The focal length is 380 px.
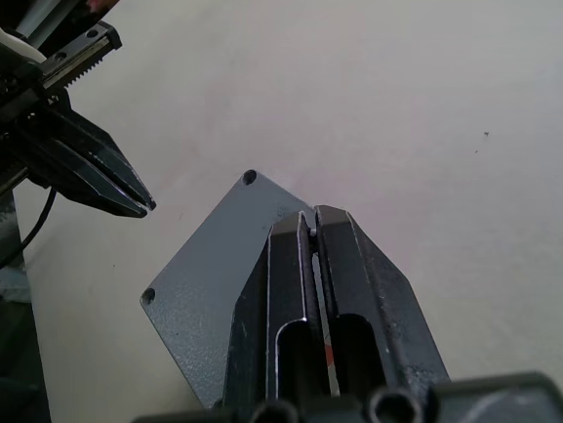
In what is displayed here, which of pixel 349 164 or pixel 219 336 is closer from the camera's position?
pixel 219 336

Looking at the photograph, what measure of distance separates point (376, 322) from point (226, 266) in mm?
90

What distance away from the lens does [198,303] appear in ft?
0.465

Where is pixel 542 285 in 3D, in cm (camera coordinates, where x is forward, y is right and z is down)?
(14.5, 10.0, 2.8)

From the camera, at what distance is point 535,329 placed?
0.456ft

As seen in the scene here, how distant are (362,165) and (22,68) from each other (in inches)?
6.48

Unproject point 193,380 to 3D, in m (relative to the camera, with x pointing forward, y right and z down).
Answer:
(0.130, -0.030, 0.057)

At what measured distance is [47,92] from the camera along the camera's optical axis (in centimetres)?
16.3

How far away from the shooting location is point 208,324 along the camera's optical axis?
136mm

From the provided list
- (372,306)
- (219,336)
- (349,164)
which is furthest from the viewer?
(349,164)

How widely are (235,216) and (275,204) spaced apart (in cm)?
1.7

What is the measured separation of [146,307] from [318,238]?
0.326ft

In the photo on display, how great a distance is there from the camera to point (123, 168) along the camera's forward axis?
0.157m

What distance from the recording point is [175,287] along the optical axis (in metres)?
0.149

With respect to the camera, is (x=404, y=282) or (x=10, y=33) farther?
(x=10, y=33)

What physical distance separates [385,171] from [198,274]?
0.112 m

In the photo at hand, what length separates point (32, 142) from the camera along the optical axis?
0.155 metres

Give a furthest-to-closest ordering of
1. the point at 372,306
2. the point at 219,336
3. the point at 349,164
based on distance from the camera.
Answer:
1. the point at 349,164
2. the point at 219,336
3. the point at 372,306

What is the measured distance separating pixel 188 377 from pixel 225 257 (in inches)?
1.69

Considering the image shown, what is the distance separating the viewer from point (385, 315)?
0.063 metres

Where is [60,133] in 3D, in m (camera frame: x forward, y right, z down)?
(0.161, -0.094, -0.033)

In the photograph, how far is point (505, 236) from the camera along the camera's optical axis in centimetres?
16.0

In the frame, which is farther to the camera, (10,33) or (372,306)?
(10,33)
